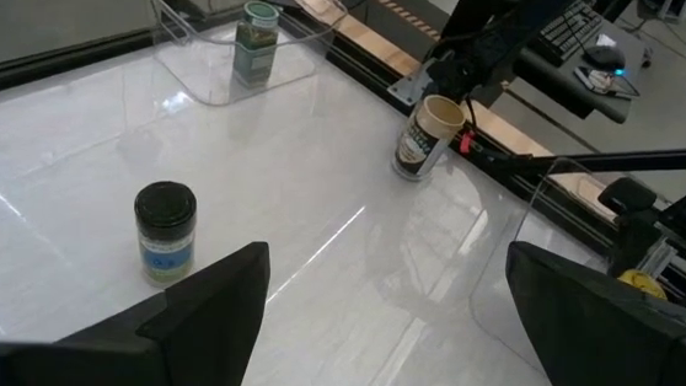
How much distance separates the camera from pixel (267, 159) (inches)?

20.2 in.

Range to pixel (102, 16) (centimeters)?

200.3 cm.

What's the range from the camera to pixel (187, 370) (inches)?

2.6 in.

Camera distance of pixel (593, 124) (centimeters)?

252.7 cm.

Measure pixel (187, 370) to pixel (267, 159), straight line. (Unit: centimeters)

45.8 cm.

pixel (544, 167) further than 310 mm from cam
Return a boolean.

True

